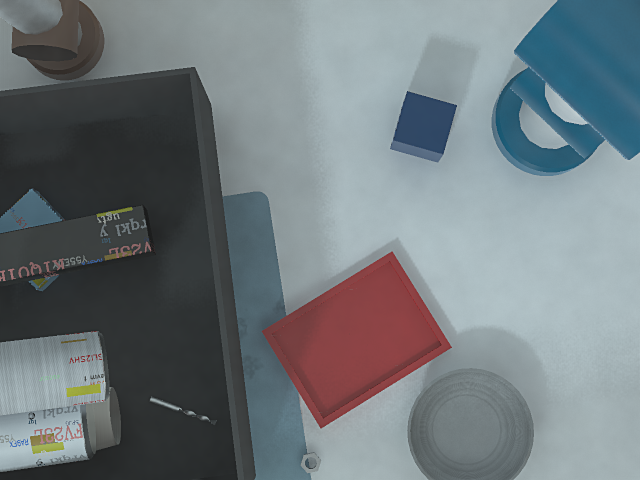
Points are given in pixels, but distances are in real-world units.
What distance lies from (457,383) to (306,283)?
19.1cm

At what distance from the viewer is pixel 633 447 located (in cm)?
121.9

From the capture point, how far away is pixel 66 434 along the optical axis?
1071mm

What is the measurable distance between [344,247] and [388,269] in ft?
0.173

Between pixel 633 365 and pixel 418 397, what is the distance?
0.779 ft

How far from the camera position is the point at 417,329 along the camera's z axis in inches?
48.22

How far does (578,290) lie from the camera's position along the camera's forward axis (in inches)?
48.57

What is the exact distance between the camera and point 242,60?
1255 millimetres

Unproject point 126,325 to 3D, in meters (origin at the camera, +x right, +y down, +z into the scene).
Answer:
(-0.205, 0.091, 1.224)

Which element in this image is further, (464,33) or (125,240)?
(464,33)

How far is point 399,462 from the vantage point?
1.217 m

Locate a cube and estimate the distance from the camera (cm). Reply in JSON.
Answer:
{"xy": [423, 127], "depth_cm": 119.4}

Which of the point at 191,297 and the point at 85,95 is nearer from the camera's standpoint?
the point at 85,95

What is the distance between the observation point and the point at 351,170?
1.245 m

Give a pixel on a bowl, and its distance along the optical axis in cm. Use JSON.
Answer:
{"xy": [470, 427], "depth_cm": 121.6}

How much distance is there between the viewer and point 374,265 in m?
1.223

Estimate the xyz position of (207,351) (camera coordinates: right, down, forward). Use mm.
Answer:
(-119, 118, 1222)

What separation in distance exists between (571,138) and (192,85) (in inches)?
14.02
